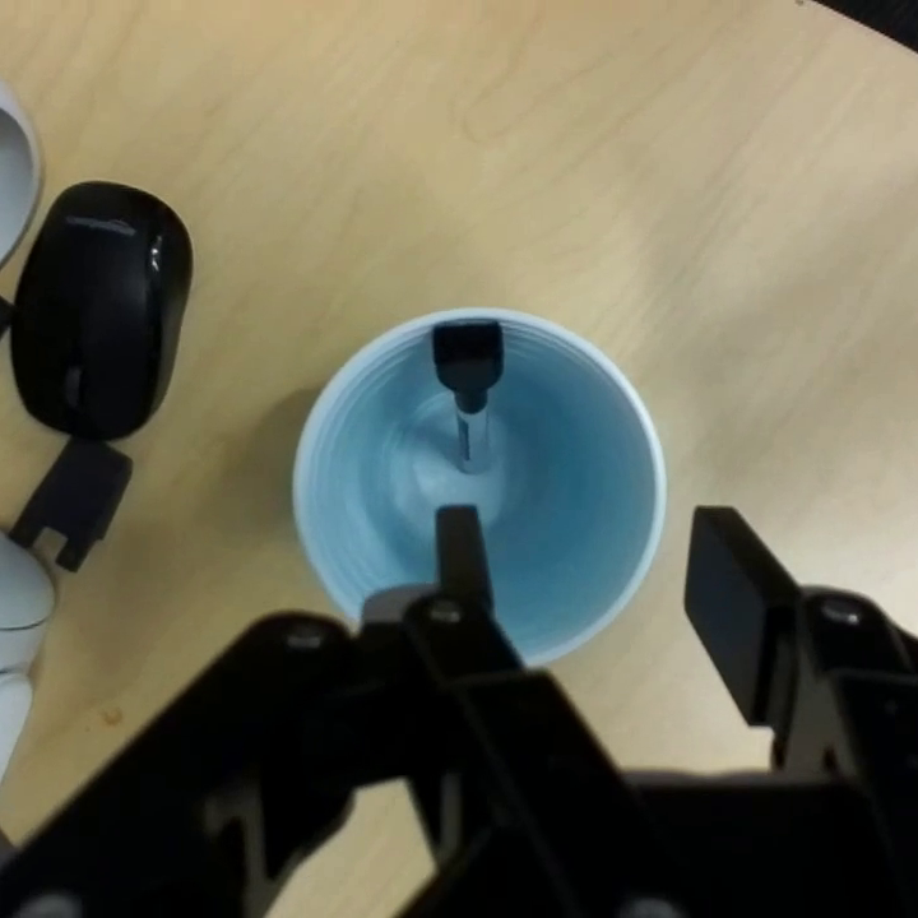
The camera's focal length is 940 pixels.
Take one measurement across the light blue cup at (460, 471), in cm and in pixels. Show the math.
Real size ≈ 9.7 cm
Edge pixels: (303, 432), (662, 523)
Size in pixels = √((662 - 303)² + (523 - 432)²) = 370 px
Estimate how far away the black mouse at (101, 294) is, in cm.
34.9
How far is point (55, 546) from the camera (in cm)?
37.2
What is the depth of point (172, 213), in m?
0.35
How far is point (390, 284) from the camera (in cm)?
36.3
